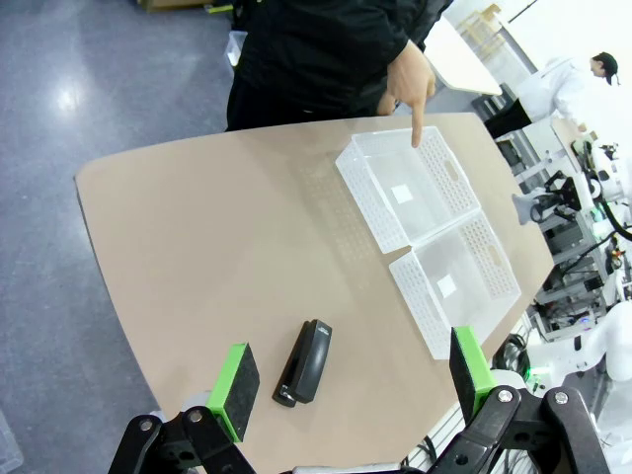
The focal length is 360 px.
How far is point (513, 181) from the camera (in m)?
1.074
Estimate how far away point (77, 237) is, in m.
1.134
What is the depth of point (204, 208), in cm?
48.2
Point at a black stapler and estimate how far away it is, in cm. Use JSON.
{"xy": [299, 379], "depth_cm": 40.7}
